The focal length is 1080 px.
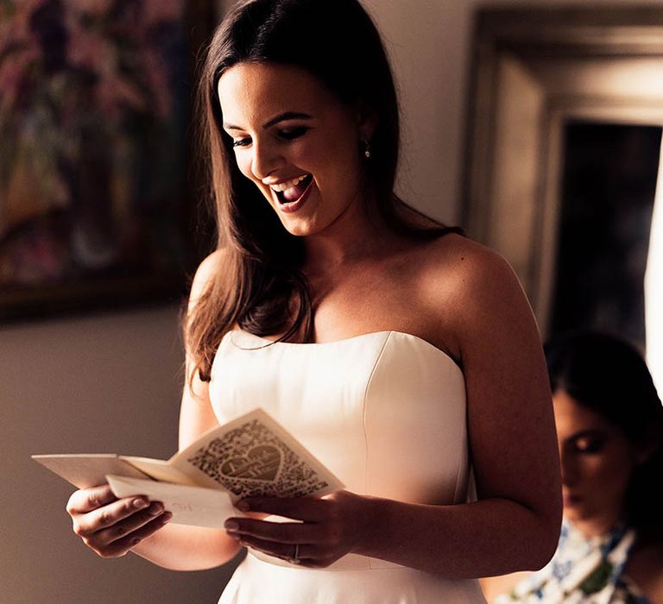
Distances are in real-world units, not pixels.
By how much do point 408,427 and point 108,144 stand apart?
1.28m

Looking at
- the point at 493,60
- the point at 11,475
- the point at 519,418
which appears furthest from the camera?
the point at 493,60

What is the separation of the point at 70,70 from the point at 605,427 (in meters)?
1.39

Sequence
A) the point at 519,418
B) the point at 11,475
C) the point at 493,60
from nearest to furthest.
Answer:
the point at 519,418
the point at 11,475
the point at 493,60

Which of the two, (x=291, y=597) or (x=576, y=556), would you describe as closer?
(x=291, y=597)

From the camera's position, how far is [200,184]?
278cm

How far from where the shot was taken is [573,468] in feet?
7.57

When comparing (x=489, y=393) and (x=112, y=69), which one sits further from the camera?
(x=112, y=69)

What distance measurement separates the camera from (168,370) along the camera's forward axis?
2.80 metres

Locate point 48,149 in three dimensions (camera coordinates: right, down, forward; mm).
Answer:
(-604, -325, 2311)

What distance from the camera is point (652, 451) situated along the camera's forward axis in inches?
92.4

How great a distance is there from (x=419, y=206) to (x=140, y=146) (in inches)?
45.7

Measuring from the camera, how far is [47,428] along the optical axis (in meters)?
2.39

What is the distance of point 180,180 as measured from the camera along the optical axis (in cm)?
274

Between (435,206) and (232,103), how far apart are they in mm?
2085

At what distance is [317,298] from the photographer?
5.49 feet

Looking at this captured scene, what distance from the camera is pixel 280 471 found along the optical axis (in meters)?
1.29

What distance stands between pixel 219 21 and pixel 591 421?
136 centimetres

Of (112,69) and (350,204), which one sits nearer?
(350,204)

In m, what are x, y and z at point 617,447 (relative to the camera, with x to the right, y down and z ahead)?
(0.61, 0.31, 2.32)

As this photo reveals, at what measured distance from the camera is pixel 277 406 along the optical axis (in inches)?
62.4

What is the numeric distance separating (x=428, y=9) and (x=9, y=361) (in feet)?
5.92

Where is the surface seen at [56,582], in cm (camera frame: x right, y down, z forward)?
(-62, 64, 245)
